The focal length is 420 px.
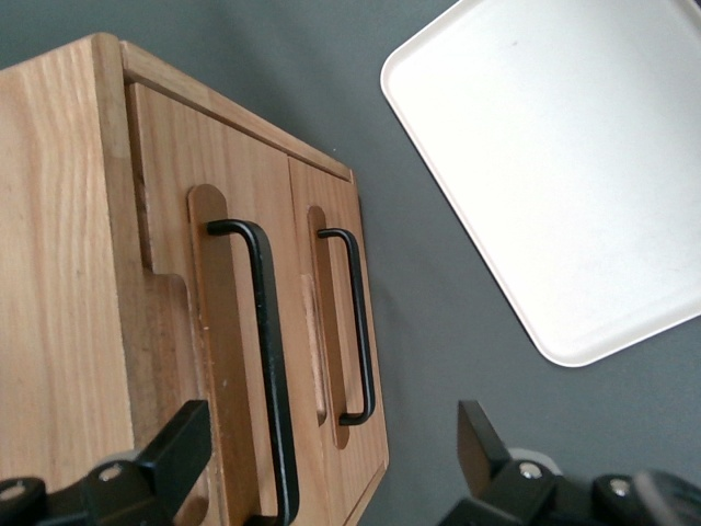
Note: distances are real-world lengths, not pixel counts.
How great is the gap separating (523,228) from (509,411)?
19.2 centimetres

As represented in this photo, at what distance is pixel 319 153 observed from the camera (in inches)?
15.75

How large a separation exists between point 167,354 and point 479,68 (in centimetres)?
40.7

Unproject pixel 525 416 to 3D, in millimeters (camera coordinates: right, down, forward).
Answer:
(176, 160, 436)

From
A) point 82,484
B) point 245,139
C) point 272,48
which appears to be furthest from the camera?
point 272,48

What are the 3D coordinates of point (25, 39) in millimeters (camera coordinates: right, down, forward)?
(-515, -349, 655)

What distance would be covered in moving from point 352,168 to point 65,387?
1.204ft

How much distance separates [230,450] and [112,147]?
0.160m

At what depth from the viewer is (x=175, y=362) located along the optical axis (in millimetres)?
203

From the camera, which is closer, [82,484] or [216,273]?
[82,484]

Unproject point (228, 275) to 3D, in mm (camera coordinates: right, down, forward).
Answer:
(-73, 7, 244)

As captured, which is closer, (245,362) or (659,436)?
(245,362)

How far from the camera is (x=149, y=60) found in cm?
20.8

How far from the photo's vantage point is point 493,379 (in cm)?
44.6

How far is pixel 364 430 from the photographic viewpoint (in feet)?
1.367

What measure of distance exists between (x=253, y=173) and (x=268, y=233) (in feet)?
0.140

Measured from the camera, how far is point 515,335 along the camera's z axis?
43.7cm

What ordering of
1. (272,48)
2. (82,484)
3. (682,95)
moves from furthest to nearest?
(272,48) → (682,95) → (82,484)

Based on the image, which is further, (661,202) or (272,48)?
(272,48)

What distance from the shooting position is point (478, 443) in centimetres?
11.1

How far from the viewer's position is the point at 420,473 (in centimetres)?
47.6

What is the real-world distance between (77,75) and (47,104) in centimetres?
2.1

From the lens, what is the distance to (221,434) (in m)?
0.218
